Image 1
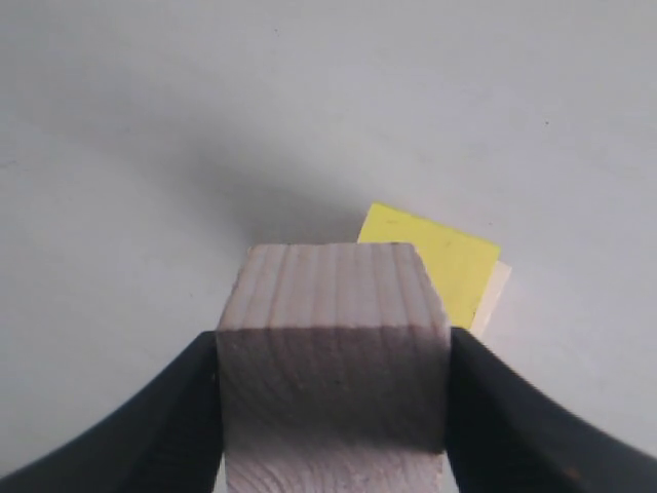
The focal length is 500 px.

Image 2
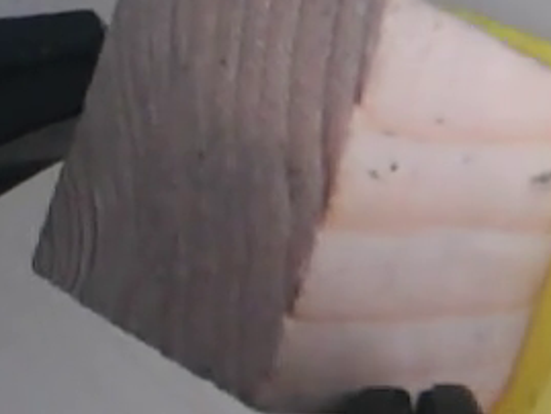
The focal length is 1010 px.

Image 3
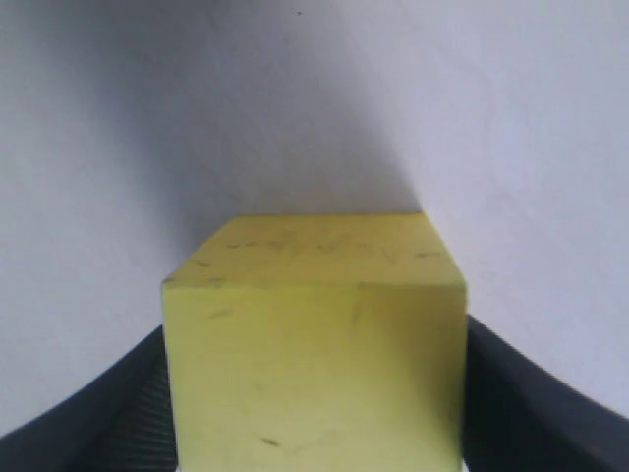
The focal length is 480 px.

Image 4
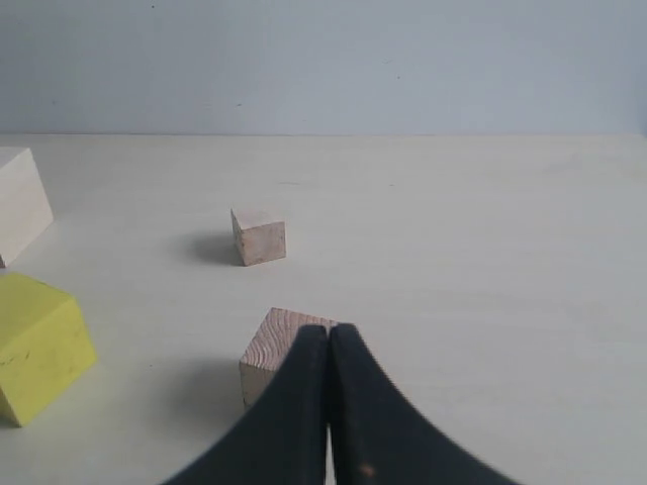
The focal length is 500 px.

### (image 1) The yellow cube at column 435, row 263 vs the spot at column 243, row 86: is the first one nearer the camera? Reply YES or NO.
YES

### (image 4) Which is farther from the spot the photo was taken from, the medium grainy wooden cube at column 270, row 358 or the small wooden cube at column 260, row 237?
the small wooden cube

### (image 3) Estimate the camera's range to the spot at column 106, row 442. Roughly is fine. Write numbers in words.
nine centimetres

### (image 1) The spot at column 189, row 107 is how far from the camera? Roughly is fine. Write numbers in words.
forty-two centimetres

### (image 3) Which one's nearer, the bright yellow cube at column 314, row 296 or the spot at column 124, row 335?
the bright yellow cube at column 314, row 296

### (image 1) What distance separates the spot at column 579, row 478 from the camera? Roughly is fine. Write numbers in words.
six centimetres

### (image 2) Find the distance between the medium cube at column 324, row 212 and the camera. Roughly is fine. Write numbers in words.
eleven centimetres

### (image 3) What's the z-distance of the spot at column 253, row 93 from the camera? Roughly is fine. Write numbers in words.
fifteen centimetres

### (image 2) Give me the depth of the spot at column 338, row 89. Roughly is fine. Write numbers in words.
eleven centimetres

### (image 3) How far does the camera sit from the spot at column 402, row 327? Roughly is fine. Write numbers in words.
nine centimetres

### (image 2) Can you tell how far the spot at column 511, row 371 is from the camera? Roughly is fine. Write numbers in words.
fourteen centimetres

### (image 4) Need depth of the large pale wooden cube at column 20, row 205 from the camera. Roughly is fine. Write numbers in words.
forty-six centimetres

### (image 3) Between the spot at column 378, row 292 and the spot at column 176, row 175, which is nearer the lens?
the spot at column 378, row 292

